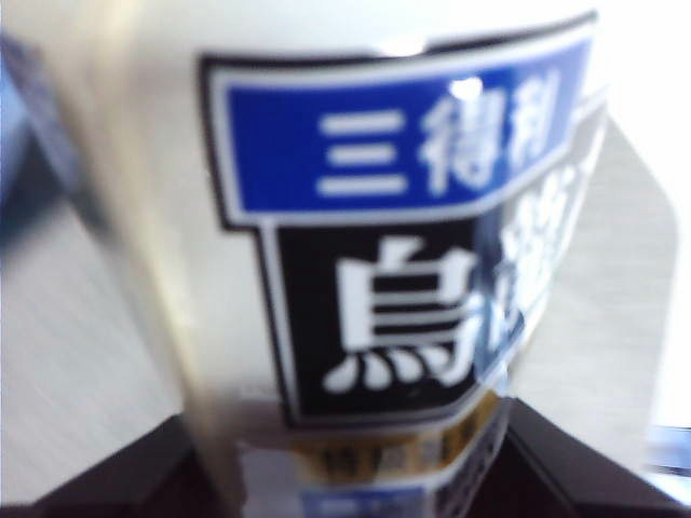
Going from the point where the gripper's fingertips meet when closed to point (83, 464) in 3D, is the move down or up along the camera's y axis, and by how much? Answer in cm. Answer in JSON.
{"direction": "down", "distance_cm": 6.7}

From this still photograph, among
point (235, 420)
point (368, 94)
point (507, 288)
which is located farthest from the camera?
point (507, 288)

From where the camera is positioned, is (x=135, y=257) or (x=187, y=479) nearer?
(x=135, y=257)

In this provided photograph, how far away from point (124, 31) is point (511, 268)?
14.1cm

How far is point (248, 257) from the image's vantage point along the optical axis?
1.96 inches

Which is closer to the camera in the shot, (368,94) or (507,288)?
(368,94)

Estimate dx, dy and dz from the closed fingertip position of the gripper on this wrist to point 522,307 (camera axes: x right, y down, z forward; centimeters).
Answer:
(5.7, -1.2, 4.6)

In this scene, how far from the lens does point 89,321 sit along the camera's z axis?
242 mm

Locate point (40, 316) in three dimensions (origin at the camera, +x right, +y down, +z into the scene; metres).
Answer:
(-0.148, 0.028, 0.230)

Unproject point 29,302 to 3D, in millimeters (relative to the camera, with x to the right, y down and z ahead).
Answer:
(-152, 21, 229)

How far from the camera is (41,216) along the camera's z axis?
237 millimetres

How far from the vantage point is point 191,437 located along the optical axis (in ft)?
0.271

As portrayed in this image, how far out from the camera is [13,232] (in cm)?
22.8

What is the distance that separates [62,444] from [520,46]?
0.248 metres

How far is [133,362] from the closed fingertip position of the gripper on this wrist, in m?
0.171

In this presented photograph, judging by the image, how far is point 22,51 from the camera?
0.073m

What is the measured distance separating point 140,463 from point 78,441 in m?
0.187

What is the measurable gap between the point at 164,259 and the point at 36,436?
221 mm

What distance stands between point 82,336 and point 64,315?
0.043 ft

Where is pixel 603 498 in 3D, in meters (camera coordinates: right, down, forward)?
(0.034, 0.033, 0.067)

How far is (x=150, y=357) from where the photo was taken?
255 millimetres

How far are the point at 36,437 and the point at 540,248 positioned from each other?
23.2cm

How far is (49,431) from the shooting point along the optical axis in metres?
0.222

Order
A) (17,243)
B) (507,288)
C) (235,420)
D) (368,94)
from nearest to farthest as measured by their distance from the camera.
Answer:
(368,94)
(235,420)
(507,288)
(17,243)

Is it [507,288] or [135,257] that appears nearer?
[135,257]

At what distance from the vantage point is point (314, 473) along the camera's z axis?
0.063 metres

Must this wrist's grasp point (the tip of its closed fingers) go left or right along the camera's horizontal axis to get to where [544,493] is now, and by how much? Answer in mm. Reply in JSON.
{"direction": "right", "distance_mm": 27}
